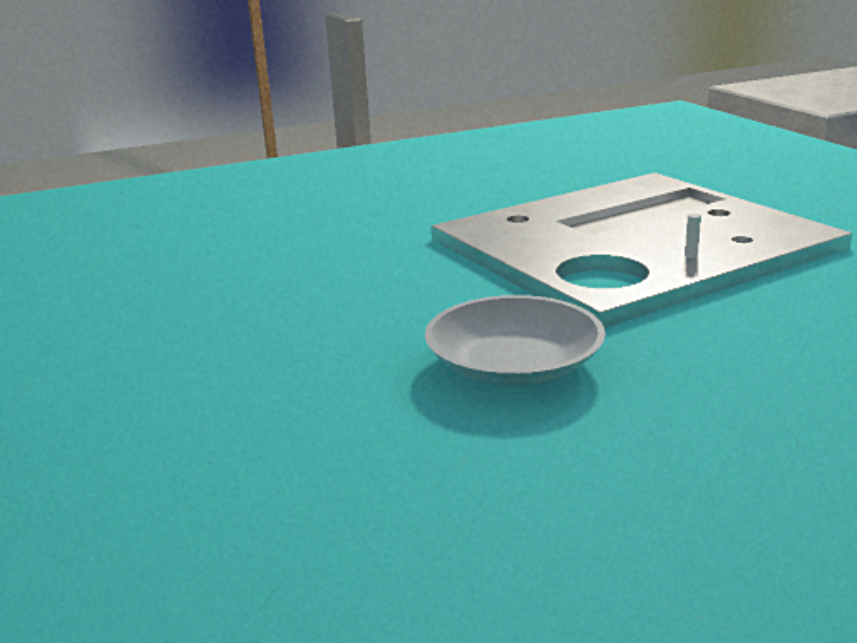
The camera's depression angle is 25°.
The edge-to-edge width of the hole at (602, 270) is 2 in.
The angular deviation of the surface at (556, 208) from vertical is 90°.
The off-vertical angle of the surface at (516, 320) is 50°.
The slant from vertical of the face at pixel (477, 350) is 89°.
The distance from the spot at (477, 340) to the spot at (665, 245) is 6 in.
